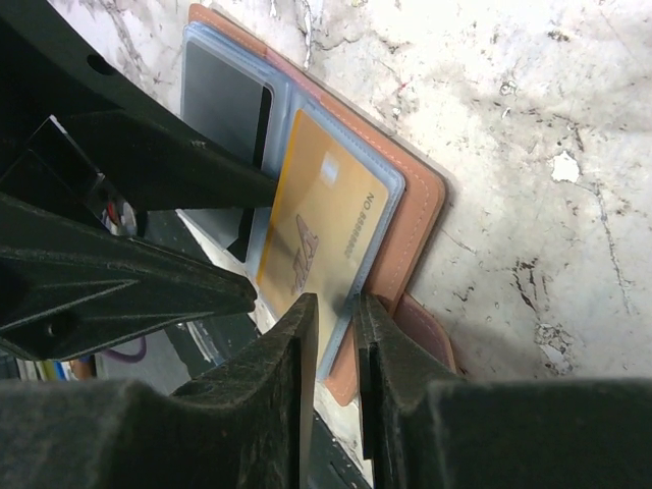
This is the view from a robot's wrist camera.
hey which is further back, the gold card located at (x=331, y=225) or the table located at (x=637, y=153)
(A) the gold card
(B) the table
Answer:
A
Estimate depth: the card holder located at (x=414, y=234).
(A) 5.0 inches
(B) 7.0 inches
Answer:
A
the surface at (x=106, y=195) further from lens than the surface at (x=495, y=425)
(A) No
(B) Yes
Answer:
B
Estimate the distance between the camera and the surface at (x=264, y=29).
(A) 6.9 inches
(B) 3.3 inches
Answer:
A
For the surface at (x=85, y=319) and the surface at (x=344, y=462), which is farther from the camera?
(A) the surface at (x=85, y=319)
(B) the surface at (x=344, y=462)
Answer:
B
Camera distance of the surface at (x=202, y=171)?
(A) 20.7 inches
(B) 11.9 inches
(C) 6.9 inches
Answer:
C
